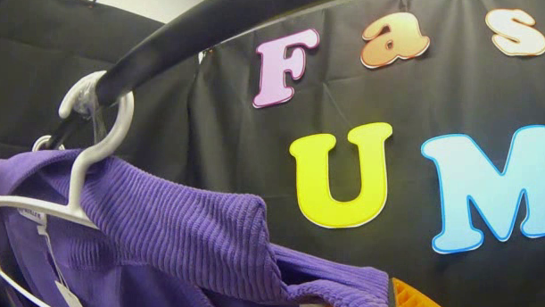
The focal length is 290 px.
The straight-line distance between the surface at (265, 80) and the surface at (473, 47) is 0.74 m.
By my estimate, the surface at (257, 125) is 1.01 m from the camera.
The surface at (500, 283) is at a depth of 0.41 m.
The depth of the surface at (502, 4) exceeds that of the surface at (499, 147) by 0.08 m.
